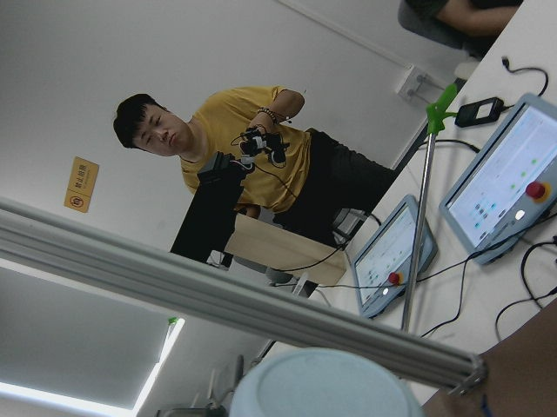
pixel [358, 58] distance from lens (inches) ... 86.8
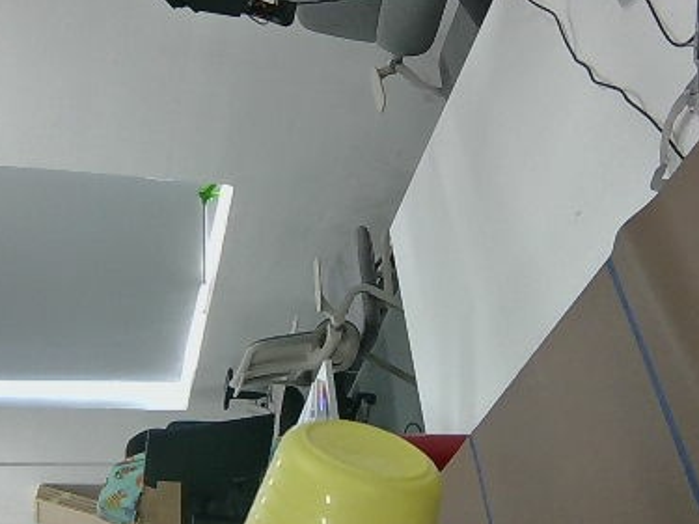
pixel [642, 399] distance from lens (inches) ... 32.1
